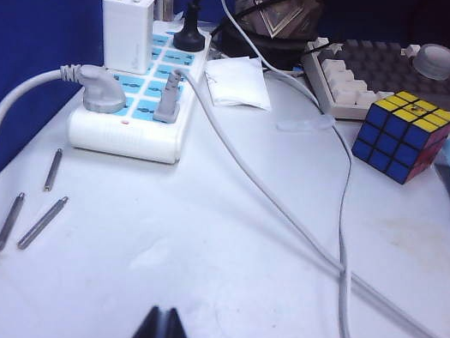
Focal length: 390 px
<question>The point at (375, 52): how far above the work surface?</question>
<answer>It's 4 centimetres up.</answer>
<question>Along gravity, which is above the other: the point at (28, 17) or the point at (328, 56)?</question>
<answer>It's the point at (28, 17).</answer>
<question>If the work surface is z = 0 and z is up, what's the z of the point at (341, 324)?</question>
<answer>It's 0 centimetres up.</answer>
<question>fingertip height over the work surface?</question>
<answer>The tips are 13 centimetres up.</answer>
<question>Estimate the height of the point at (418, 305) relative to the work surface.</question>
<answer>It's 0 centimetres up.</answer>
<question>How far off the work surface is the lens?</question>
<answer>It's 22 centimetres up.</answer>
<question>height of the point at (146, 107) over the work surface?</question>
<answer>It's 3 centimetres up.</answer>
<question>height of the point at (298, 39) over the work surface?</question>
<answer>It's 4 centimetres up.</answer>
